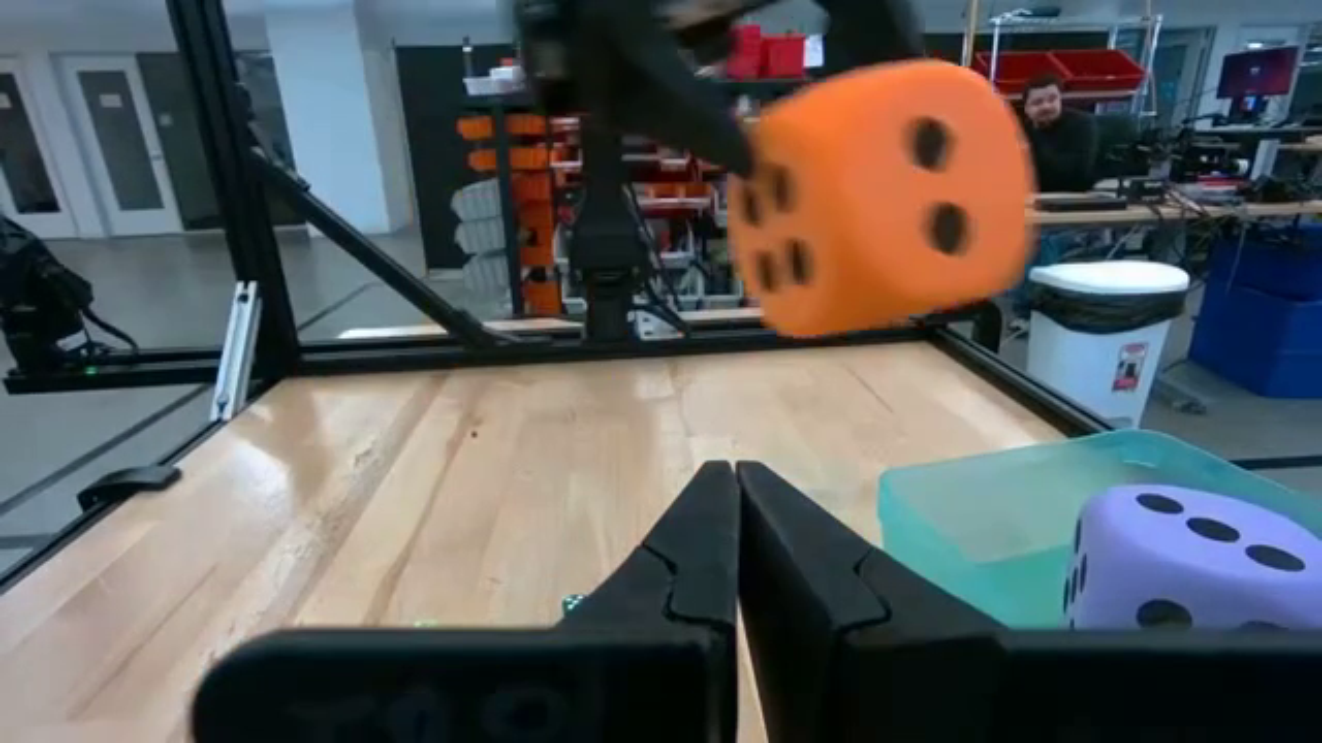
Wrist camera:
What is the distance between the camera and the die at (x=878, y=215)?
20.8 centimetres

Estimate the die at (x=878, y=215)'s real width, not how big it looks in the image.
10.4 centimetres

